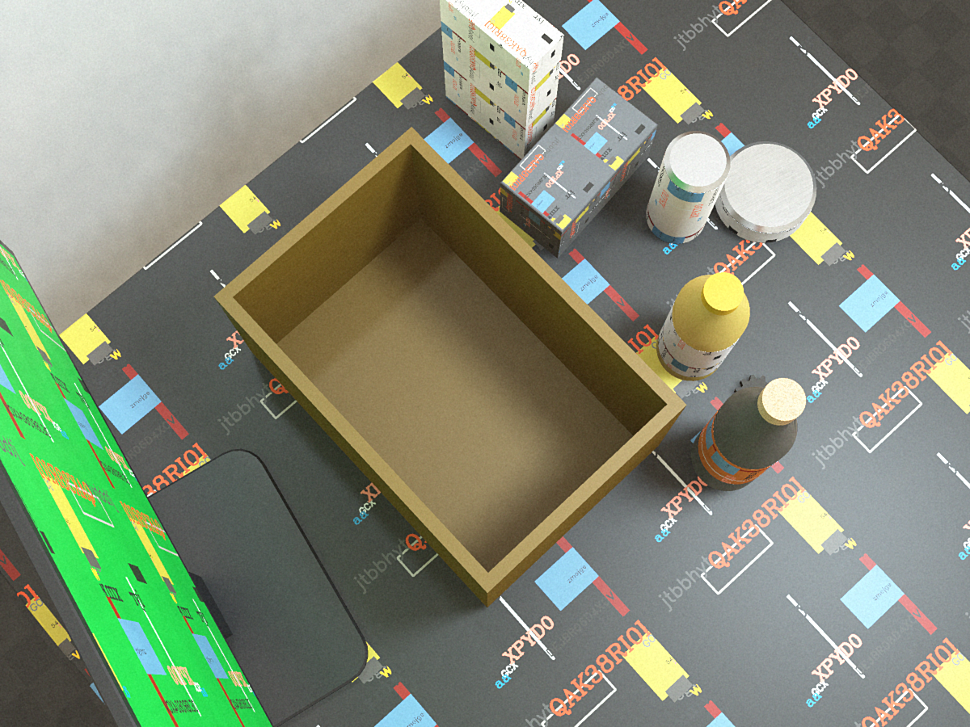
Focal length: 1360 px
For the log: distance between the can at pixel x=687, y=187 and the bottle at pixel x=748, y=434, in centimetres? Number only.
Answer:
21.2
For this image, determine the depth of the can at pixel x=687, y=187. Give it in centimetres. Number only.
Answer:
107.6
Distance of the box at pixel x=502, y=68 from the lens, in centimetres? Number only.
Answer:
108.0
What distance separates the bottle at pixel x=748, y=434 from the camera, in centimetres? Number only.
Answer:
99.2
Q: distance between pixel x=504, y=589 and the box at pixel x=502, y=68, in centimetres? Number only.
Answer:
42.0
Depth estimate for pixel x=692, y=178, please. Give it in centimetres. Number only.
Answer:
107.6
